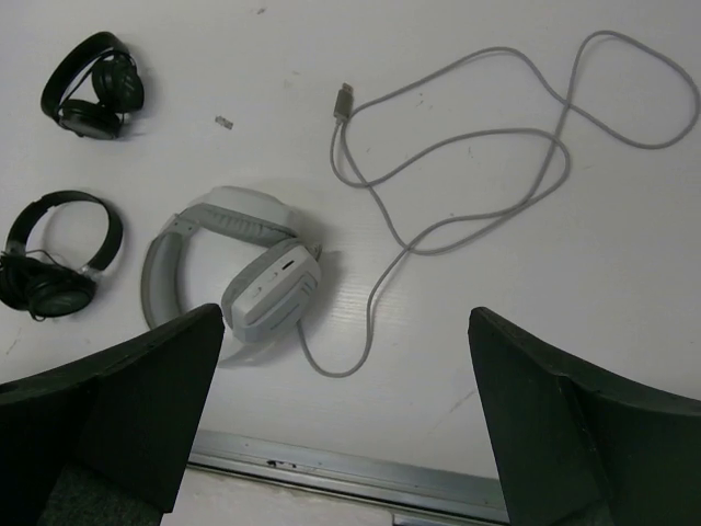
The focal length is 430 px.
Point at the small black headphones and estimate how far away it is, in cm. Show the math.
Location: (117, 87)
Edges: (65, 128), (128, 51)
Size in pixels = √((128 - 65)² + (128 - 51)²) = 99 px
True size ≈ 13.5 cm
Depth = focal length × true size / size in pixels = 430 × 13.5 / 99 = 58.6 cm
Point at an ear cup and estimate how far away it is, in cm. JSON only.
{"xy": [89, 119], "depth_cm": 56.0}
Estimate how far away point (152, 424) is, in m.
0.10
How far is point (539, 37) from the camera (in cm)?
48.5
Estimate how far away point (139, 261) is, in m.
0.56
